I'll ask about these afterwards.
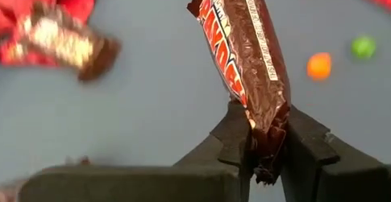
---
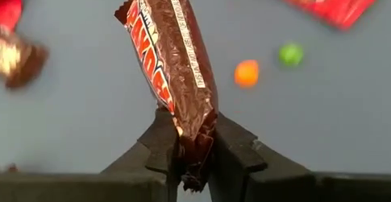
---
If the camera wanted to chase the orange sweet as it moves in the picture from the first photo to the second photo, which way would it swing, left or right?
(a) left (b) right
a
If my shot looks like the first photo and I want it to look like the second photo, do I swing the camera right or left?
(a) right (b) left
a
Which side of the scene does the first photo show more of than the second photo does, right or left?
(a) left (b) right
a
